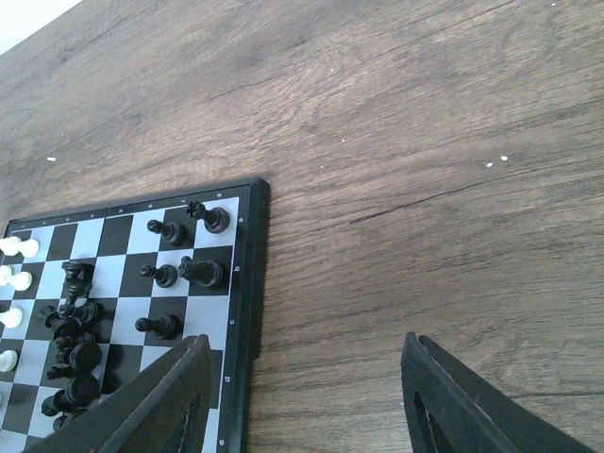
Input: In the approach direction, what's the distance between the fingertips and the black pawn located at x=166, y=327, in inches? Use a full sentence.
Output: Only counting the approach direction, the black pawn located at x=166, y=327 is forward of the fingertip plane by 4.2 in.
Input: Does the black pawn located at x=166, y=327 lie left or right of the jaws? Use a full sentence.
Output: With respect to the fingers, the black pawn located at x=166, y=327 is located on the left.
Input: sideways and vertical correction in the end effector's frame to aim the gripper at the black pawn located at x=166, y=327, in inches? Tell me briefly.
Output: Go 3.4 in left and 3.3 in down.
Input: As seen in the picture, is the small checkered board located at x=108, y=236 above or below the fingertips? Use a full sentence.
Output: In the picture, the small checkered board located at x=108, y=236 is above the fingertips.
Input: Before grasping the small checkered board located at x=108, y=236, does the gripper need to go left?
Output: yes
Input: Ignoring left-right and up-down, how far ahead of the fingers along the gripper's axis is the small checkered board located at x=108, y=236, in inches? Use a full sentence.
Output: The approach-axis offset between the TCP and the small checkered board located at x=108, y=236 is 7.2 in.
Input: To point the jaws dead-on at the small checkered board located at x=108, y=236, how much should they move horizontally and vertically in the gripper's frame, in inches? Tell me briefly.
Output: You'd move 6.1 in left and 2.2 in down.
